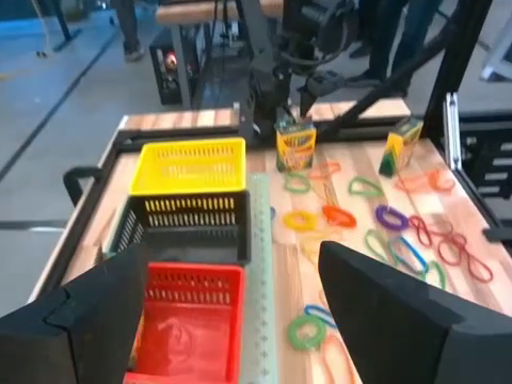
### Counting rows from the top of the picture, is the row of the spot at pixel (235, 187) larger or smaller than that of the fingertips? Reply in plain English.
The row number is smaller for the spot at pixel (235, 187).

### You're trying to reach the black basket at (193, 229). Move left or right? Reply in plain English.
left

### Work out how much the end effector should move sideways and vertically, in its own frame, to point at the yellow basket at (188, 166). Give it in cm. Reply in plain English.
Go 3.9 centimeters to the left and 8.6 centimeters down.

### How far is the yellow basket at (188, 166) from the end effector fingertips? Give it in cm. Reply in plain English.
43.3 centimeters, roughly.

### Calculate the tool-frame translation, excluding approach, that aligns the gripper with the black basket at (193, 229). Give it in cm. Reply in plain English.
The sideways and vertical offset from the gripper's axis to the black basket at (193, 229) is 2.8 centimeters to the left and 14.8 centimeters down.

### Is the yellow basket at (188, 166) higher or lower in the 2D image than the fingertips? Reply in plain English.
The yellow basket at (188, 166) is higher in the 2D image.

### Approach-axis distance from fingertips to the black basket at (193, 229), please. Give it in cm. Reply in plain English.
32.7 centimeters.

